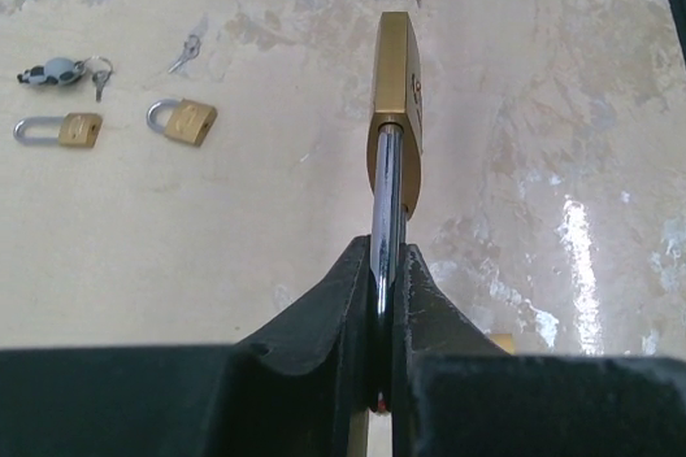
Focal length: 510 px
(1) Tell me the distance from the viewpoint to the key at (194, 43). A rough figure will do.
Solution: The image puts the key at (194, 43) at a depth of 19 inches.
(2) For a 3 inches opening, is the small padlock at (191, 121) narrow enough?
Solution: Yep.
(3) Measure the straight-line distance from the key at (194, 43) to the small padlock at (191, 121). A rough figure will do.
Solution: Going straight from the key at (194, 43) to the small padlock at (191, 121) covers 4 inches.
